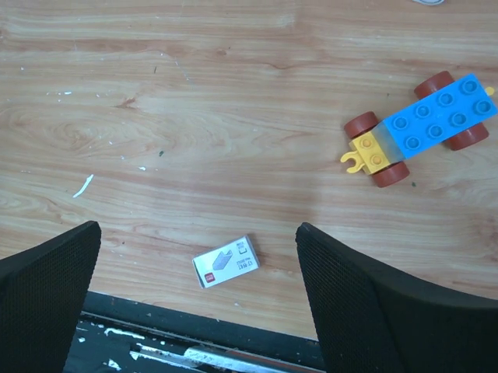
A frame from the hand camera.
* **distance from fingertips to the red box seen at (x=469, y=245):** No red box in this image
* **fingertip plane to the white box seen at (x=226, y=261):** 64 mm
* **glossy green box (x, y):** No glossy green box in this image
